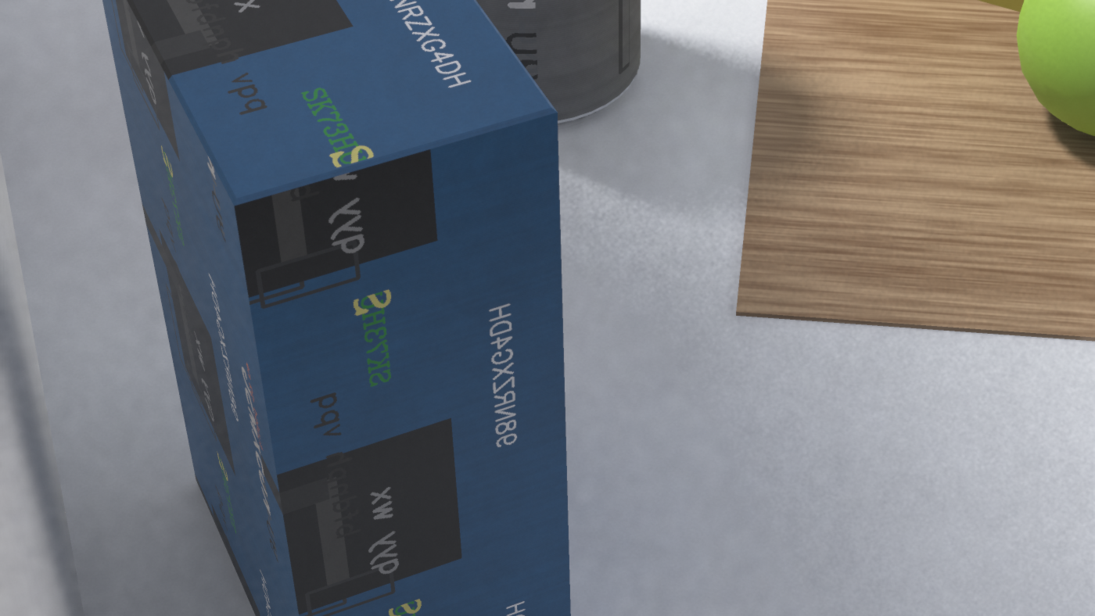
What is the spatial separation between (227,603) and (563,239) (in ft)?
0.50

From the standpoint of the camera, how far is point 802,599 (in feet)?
1.70

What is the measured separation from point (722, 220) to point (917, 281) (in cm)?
5.8

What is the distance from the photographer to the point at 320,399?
41.3cm

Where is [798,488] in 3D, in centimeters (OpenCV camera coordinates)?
(6.2, 4.5, 54.5)

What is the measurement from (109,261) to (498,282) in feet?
0.76

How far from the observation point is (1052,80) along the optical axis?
0.62 metres

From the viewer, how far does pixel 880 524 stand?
21.11 inches

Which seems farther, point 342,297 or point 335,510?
point 335,510

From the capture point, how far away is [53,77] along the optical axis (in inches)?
26.65

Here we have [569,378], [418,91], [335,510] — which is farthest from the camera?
[569,378]

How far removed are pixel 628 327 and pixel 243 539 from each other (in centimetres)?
13.7

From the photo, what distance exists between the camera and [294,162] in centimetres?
38.2

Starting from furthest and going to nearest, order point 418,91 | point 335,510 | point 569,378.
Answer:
point 569,378 → point 335,510 → point 418,91

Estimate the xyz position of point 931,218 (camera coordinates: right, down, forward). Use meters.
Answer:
(0.107, -0.025, 0.617)

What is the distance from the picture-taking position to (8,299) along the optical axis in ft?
1.59

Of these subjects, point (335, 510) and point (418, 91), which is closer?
point (418, 91)

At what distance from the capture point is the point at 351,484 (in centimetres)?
43.2

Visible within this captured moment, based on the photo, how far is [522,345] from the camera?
0.43 meters

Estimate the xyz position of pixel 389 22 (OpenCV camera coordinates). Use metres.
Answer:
(-0.029, -0.053, 0.412)

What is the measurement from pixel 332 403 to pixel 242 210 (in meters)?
0.05

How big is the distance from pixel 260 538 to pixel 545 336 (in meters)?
0.09
